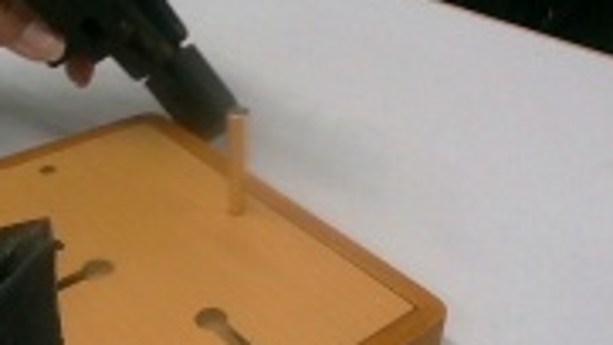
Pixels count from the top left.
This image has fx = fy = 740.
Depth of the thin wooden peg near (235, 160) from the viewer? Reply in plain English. The thin wooden peg near (235, 160) lies at roughly 27.7 cm from the camera.
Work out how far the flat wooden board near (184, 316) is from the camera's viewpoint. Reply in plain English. The flat wooden board near (184, 316) sits 22.0 cm from the camera.
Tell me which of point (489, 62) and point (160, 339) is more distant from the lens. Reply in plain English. Between point (489, 62) and point (160, 339), the one lying at greater depth is point (489, 62).
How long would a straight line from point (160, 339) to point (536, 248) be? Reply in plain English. The estimated distance from point (536, 248) to point (160, 339) is 16.1 cm.
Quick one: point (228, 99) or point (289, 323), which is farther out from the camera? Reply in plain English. Between point (228, 99) and point (289, 323), the one that lies farther from the camera is point (228, 99).
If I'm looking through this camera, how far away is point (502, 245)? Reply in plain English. In camera coordinates, point (502, 245) has a depth of 29.7 cm.
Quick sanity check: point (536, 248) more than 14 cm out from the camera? Yep
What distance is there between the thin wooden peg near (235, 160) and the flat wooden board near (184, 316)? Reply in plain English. Taking depth into account, the thin wooden peg near (235, 160) and the flat wooden board near (184, 316) are 7.5 cm apart.
